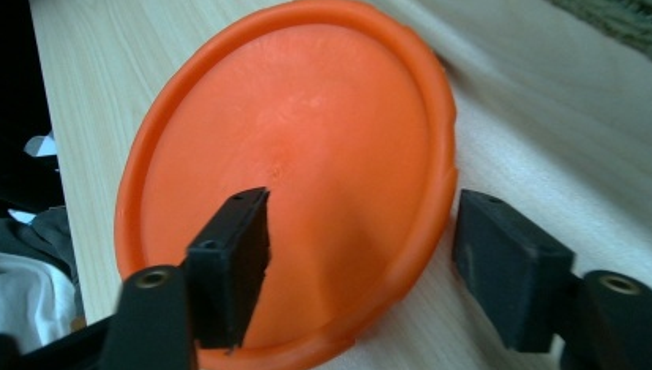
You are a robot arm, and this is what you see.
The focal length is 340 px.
How much farther off is the spot at pixel (37, 309) than the spot at pixel (103, 310) in centimeters? Return JSON.
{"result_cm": 9.4}
How much farther off is the spot at pixel (346, 201) than the spot at pixel (550, 193) in centimeters? Return JSON.
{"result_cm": 2.1}
Which is nearer in depth, the spot at pixel (319, 41) or the spot at pixel (390, 204)? Return JSON.
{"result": "spot at pixel (390, 204)"}
What depth would a depth sensor at the camera report for the spot at pixel (392, 173) in centimeters? Return JSON.
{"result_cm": 11.8}
Please give distance of the spot at pixel (319, 41) from the spot at pixel (37, 309). (Unit: centimeters) Return JSON.
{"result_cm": 29.5}
